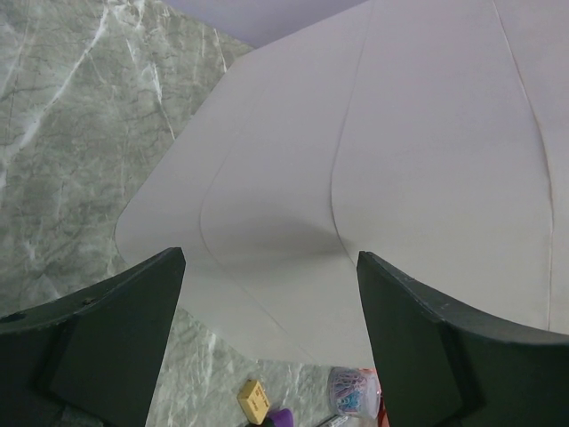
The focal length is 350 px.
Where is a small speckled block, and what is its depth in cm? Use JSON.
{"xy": [252, 398], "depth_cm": 30.8}
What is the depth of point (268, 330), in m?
0.26
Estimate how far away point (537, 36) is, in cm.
15.0
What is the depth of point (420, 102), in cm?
15.7
